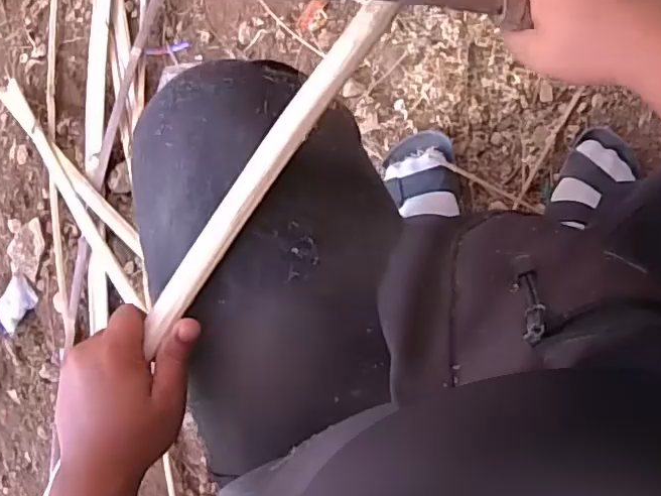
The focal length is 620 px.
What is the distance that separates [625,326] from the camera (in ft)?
0.84

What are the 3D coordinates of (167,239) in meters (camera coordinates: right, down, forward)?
(-0.113, -0.003, 0.420)

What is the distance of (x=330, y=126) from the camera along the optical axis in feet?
1.39

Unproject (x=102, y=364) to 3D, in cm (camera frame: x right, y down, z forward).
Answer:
(-14.7, 7.9, 37.7)

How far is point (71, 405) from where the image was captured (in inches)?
15.15

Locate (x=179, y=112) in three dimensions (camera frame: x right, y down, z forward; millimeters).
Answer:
(-105, -90, 412)

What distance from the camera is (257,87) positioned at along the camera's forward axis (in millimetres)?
409

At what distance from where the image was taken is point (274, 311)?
410 mm

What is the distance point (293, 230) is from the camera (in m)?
0.41

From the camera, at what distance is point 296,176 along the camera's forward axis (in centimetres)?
40.9

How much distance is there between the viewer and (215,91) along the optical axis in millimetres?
408

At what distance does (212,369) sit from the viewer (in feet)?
1.46
